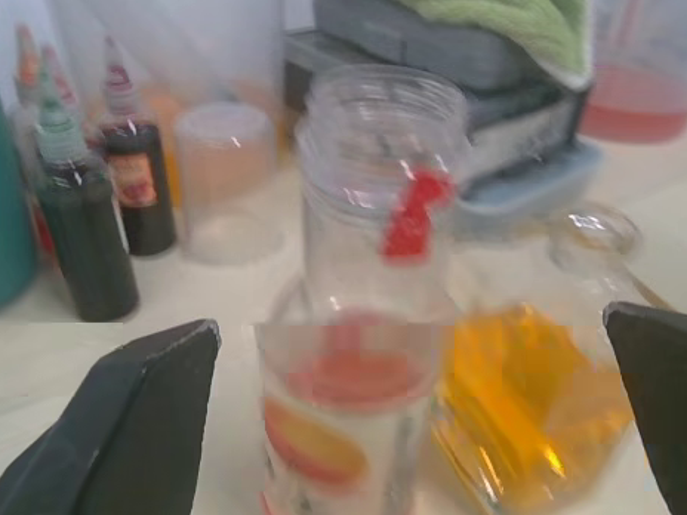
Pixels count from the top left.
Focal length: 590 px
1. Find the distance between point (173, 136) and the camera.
Point (173, 136) sits about 363 mm away.
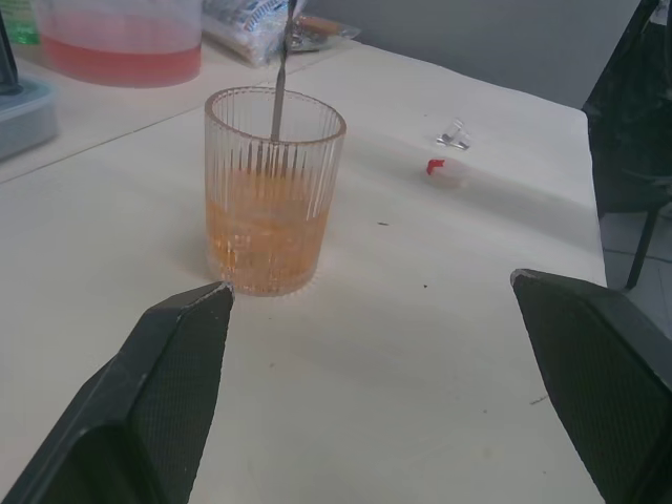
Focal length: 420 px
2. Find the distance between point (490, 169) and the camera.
Point (490, 169) sits about 423 mm away.
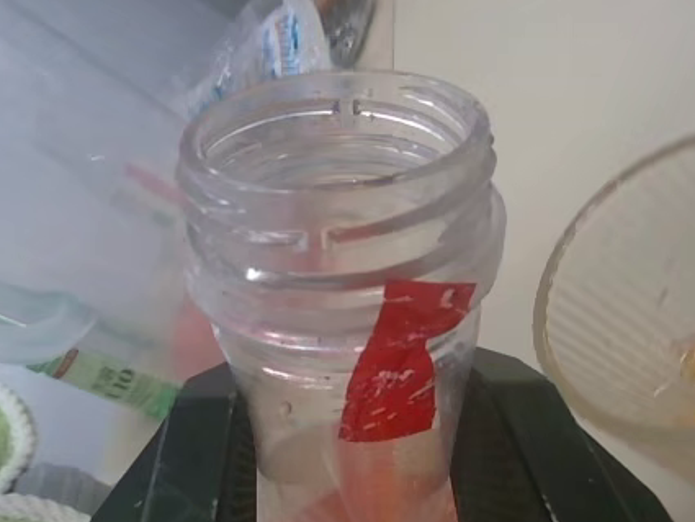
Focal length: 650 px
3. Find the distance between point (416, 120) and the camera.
Point (416, 120) sits about 83 mm away.
